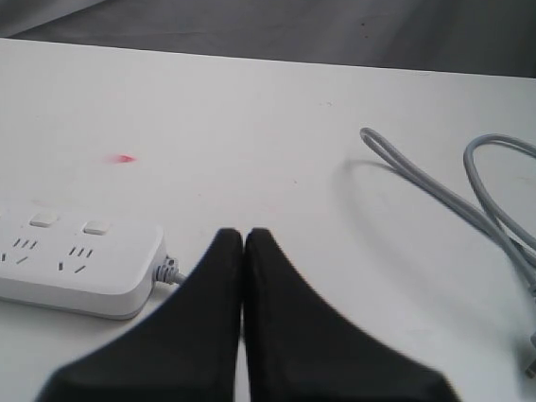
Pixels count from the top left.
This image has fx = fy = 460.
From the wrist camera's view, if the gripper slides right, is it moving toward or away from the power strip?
away from

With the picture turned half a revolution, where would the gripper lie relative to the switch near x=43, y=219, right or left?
left

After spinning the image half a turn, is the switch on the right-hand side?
yes

